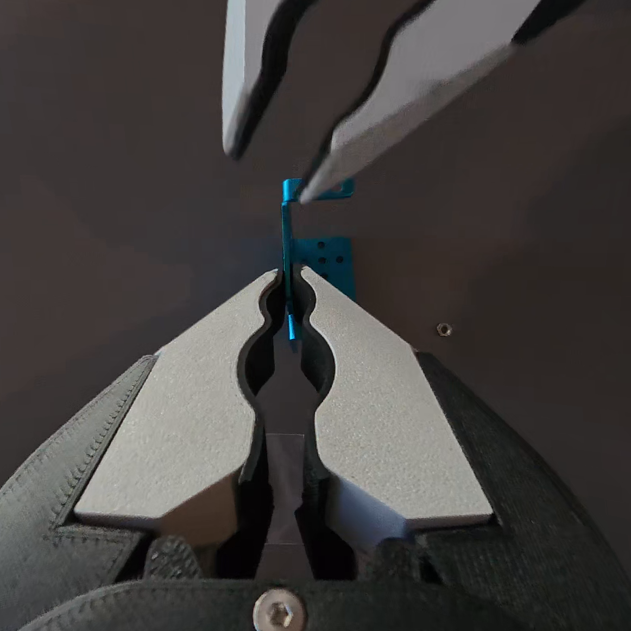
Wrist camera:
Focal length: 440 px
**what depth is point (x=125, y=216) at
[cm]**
around 18.3 centimetres

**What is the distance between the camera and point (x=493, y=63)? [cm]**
around 10.0 centimetres

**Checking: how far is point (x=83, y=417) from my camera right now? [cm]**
around 7.9 centimetres

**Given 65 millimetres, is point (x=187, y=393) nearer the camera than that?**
no

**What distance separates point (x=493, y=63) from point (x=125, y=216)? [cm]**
around 14.8 centimetres

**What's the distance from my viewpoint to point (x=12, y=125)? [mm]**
around 188 millimetres

